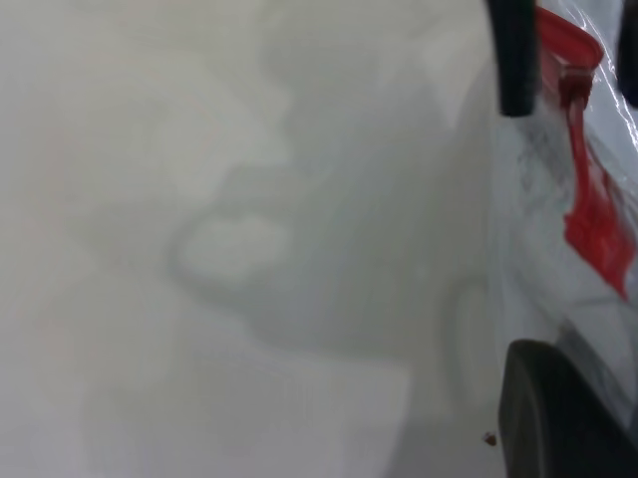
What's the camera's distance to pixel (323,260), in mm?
251 mm or so.
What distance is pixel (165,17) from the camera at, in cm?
Pixel (165,17) sits about 32.6 cm away.
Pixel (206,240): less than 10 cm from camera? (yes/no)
No.
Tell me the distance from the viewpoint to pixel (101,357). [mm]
The depth is 227 mm.
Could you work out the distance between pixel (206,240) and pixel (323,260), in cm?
Looks like 5.0 cm.
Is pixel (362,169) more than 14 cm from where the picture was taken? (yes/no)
Yes.
